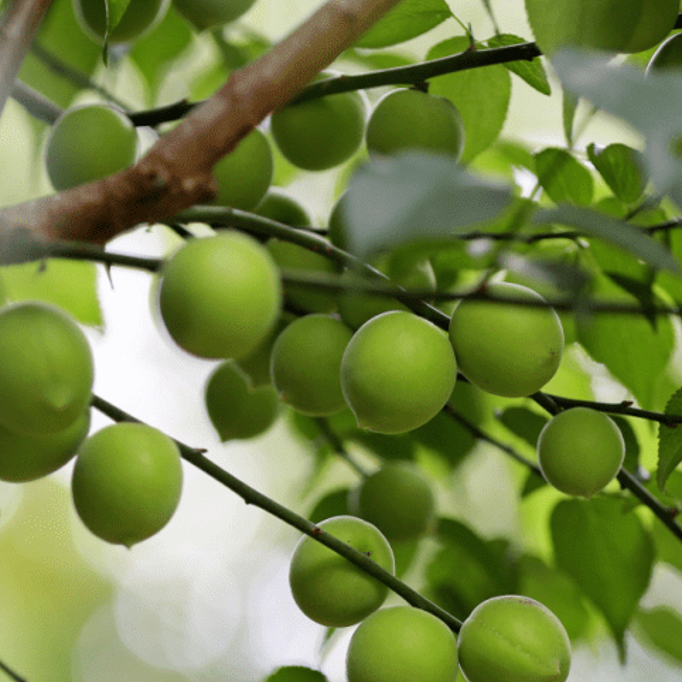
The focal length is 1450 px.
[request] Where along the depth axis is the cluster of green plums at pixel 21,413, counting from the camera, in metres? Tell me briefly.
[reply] Estimated at 0.330 m.
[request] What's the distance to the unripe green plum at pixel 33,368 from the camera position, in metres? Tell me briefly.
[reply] Estimated at 0.324 m.
